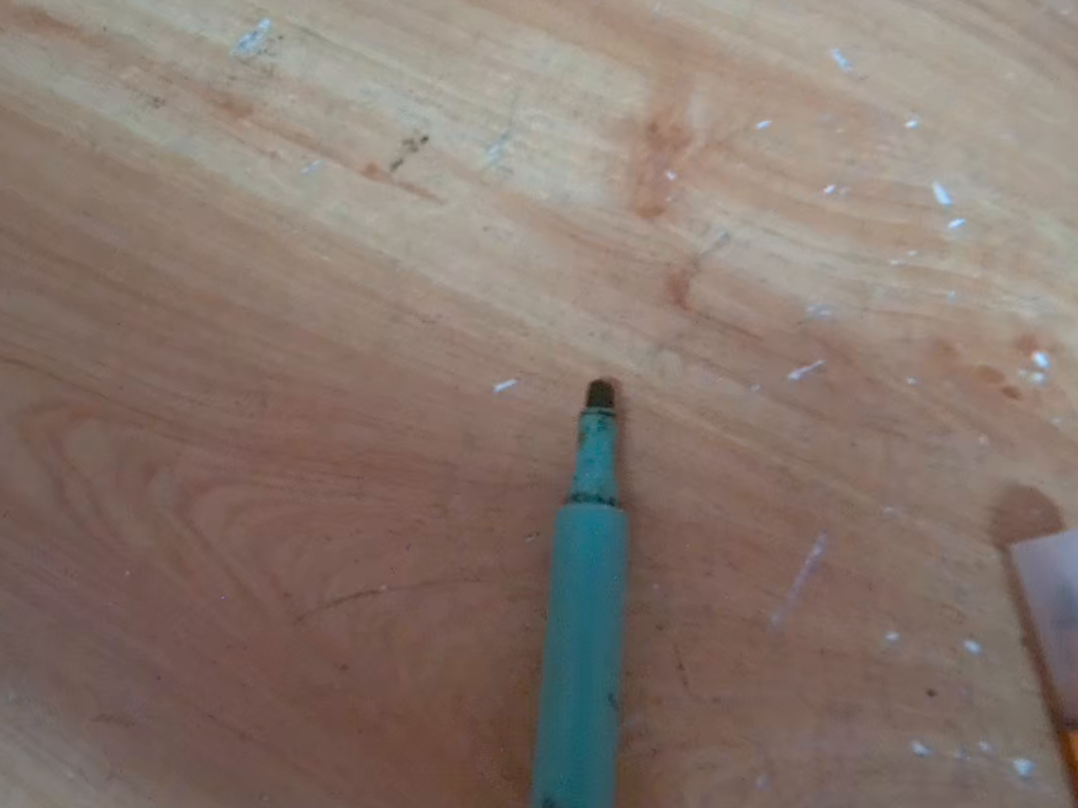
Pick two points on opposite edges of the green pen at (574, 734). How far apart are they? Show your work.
Real size ≈ 1.5 cm
Edges: (537, 732), (619, 737)
Size in the image = √((619 − 537)² + (737 − 732)²) = 82 px
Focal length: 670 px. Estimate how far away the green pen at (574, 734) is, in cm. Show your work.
Depth = focal length × real size ÷ size in the image = 670 × 1.5 ÷ 82 = 12.3 cm
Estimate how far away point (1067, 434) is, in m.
0.147
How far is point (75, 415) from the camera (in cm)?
14.8
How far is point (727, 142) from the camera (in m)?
0.160
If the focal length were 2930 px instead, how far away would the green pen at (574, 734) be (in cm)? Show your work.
Depth = focal length × real size ÷ size in the image = 2930 × 1.5 ÷ 82 = 53.6 cm
